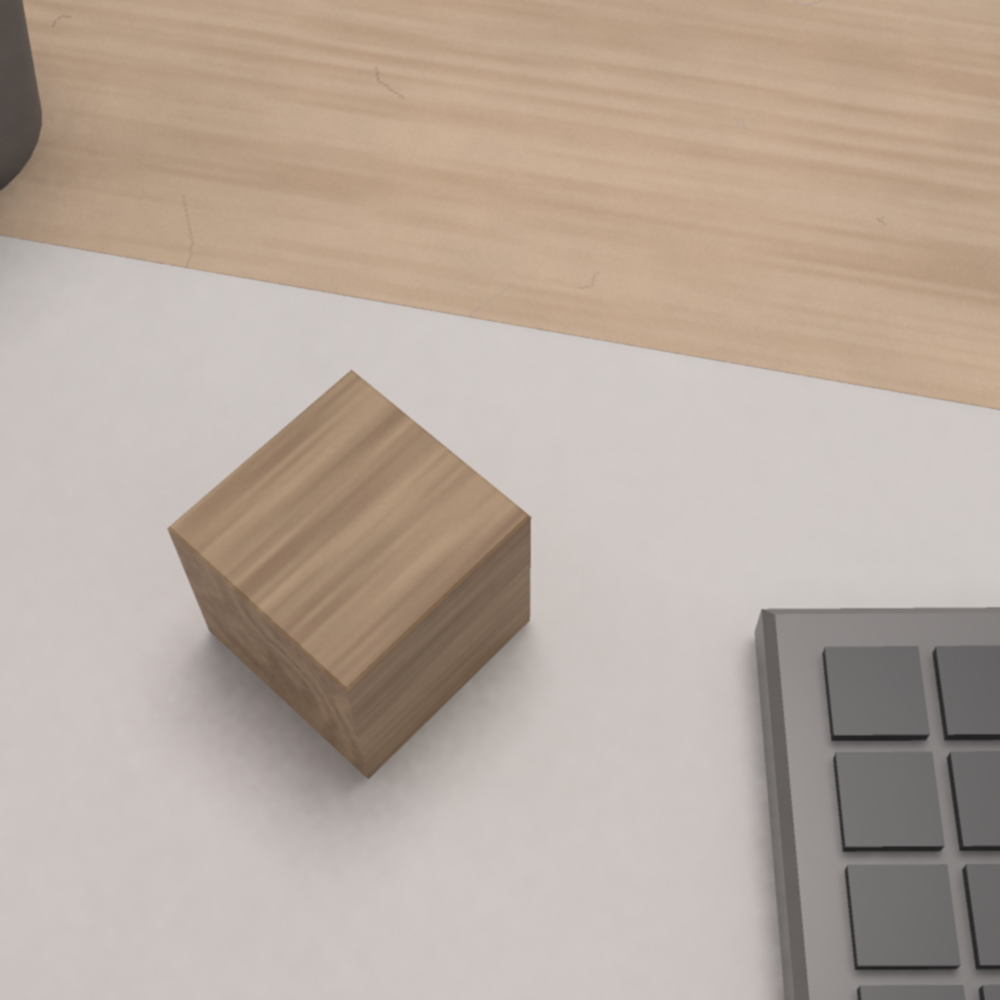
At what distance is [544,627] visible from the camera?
0.304m

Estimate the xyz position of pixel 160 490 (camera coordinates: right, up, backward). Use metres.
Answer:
(-0.066, 0.002, -0.319)

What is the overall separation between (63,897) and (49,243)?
14.0cm

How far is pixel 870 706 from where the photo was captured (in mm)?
278

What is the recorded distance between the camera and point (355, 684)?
255 mm

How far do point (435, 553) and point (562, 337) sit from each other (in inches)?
3.32

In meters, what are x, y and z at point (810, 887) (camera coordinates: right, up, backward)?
(0.050, -0.063, -0.267)

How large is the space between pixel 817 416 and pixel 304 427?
10.7 cm

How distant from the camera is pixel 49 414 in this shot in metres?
0.327

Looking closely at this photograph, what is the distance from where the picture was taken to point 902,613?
11.39 inches

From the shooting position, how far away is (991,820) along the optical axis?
0.268 metres

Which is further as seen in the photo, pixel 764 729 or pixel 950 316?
pixel 950 316

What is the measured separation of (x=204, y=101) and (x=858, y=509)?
0.169m

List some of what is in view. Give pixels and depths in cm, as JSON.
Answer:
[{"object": "block", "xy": [359, 570], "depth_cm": 26.4}]

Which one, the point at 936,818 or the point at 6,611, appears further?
the point at 6,611

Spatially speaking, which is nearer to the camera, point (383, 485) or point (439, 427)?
point (383, 485)

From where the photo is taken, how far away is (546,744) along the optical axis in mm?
293

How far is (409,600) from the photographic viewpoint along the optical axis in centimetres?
26.1
